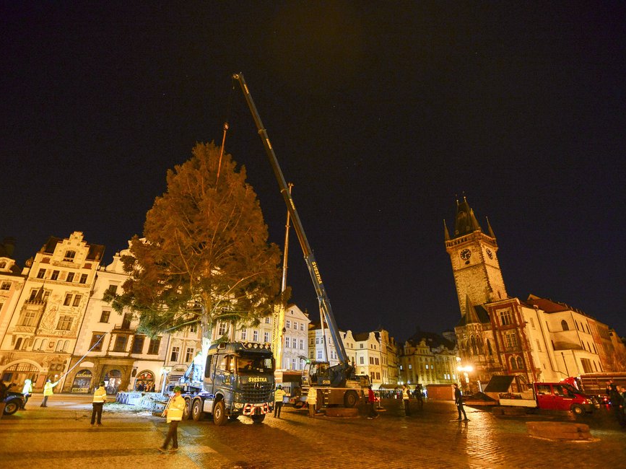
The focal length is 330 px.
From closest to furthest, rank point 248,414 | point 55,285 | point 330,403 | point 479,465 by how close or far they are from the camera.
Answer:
point 479,465, point 248,414, point 330,403, point 55,285

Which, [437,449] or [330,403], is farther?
[330,403]

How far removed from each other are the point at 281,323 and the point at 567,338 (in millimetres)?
50674

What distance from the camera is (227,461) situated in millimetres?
7926

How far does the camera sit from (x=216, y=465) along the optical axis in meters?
7.57

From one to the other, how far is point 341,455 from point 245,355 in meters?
7.79

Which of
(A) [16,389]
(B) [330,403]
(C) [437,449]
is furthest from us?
(A) [16,389]

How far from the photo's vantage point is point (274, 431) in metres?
13.0

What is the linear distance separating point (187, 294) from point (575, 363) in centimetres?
5715

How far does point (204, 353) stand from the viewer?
730 inches

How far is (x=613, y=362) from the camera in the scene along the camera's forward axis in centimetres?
5879

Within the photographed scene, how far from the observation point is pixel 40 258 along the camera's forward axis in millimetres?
38584

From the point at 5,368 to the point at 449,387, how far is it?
48.0 meters

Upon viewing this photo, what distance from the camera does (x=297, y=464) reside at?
8015mm

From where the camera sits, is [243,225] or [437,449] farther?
[243,225]

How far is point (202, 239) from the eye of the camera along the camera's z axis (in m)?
21.1

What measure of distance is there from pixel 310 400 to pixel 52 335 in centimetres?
3294

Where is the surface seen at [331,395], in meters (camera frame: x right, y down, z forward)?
(1.16, 10.06, 20.53)

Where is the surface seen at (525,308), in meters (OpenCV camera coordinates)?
(34.17, 11.94, 53.00)

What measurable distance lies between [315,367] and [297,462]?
17195 millimetres

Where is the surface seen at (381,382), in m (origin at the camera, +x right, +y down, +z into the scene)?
(14.16, 30.75, 68.20)

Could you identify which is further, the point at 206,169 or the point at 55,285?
the point at 55,285

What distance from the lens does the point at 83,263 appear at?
4014cm
